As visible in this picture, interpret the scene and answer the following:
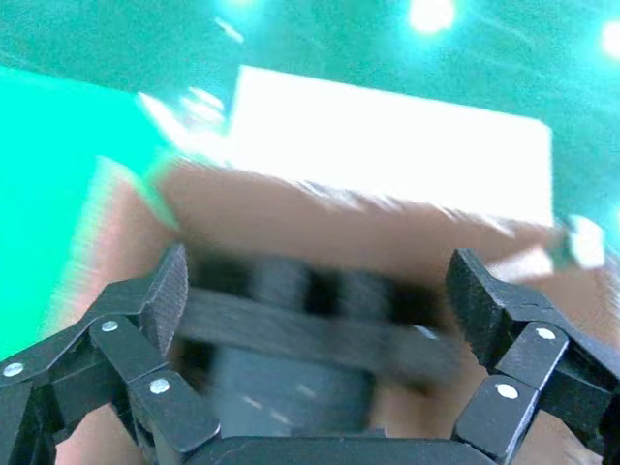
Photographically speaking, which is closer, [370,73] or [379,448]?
[379,448]

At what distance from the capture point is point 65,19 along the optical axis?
1.447 feet

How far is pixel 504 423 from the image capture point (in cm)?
7.4

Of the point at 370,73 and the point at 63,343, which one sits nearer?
the point at 63,343

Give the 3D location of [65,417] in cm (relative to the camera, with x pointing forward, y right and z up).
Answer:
(9.2, -5.5, -4.2)

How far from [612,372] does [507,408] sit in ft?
0.102

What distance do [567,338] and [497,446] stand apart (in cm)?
4.4

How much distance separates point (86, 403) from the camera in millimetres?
96

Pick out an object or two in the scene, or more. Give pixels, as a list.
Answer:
- carton (346,218)

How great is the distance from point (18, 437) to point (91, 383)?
2.4 centimetres

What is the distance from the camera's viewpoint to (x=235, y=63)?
0.446 m

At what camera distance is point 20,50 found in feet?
1.415

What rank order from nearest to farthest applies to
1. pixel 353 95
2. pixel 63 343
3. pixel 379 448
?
pixel 379 448
pixel 63 343
pixel 353 95

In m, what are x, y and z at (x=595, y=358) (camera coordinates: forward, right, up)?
(0.096, 0.064, -0.028)

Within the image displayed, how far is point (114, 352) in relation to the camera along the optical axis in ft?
0.295

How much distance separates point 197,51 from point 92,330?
16.37 inches

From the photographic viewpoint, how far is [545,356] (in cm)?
9.3

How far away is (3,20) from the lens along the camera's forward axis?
1.431ft
